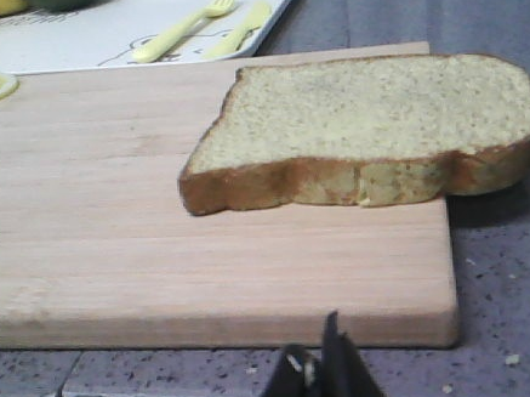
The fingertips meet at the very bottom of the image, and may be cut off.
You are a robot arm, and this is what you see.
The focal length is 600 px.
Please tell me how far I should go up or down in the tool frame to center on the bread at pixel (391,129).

Up 22 mm

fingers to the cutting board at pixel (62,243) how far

About 157 mm

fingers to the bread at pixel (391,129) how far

About 148 mm

